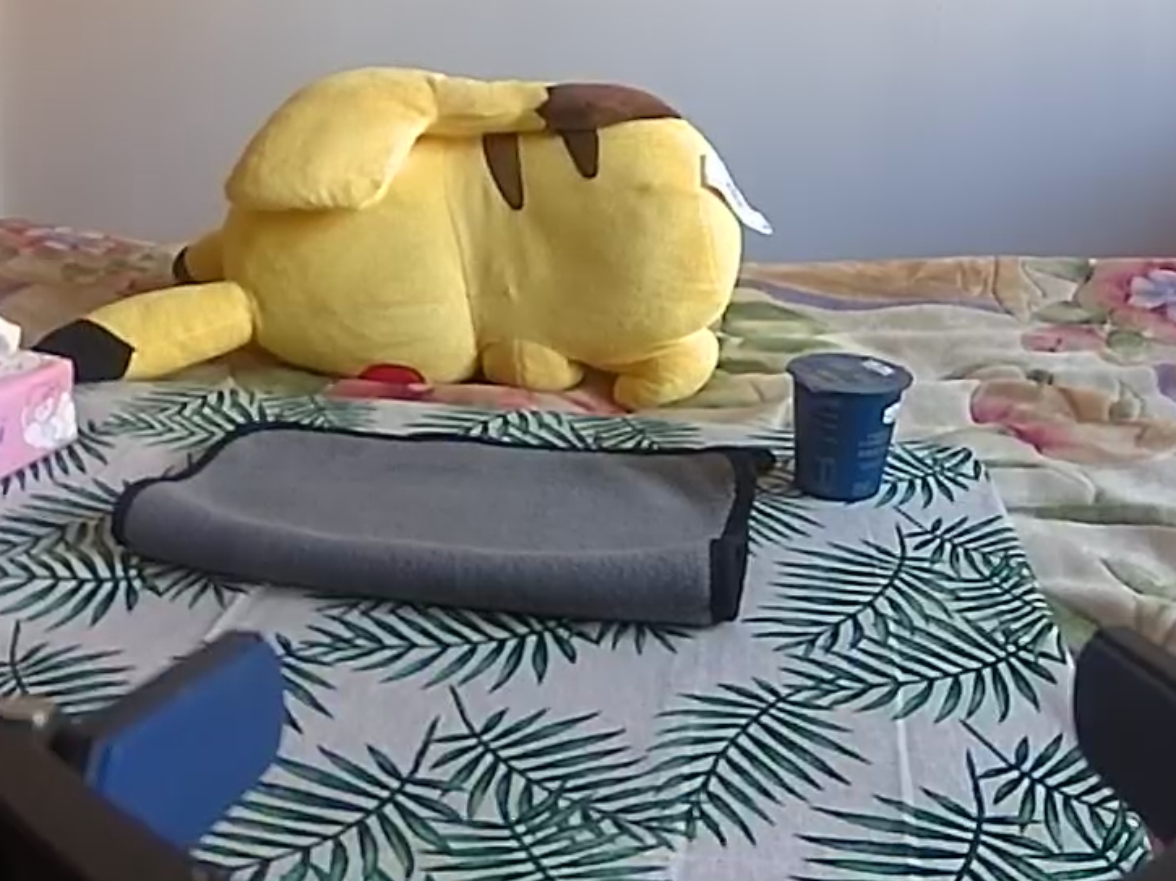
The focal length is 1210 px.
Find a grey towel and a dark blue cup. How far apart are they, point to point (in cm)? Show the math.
Grey towel: at (420, 520), depth: about 56.5 cm
Dark blue cup: at (844, 395), depth: about 62.8 cm
Gap in the image plane: about 21.8 cm
Depth gap = 62.8 - 56.5 = 6.3 cm
Straight-line distance = sqrt(gap in the image plane^2 + depth gap^2) = sqrt(21.8^2 + 6.3^2) = 22.7 cm
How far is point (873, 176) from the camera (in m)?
1.841
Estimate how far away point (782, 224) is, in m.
1.877
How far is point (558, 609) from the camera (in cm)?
50.9
